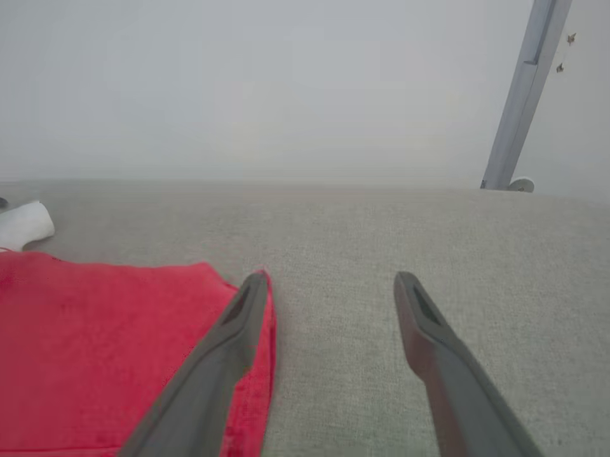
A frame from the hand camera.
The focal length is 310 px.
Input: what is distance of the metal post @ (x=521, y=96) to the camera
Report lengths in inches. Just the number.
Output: 18.0
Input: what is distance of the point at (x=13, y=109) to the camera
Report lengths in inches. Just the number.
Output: 22.6
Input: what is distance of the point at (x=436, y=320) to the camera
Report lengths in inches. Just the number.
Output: 3.3
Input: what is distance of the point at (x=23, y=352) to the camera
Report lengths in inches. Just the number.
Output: 8.8
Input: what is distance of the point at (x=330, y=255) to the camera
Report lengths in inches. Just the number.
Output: 10.9
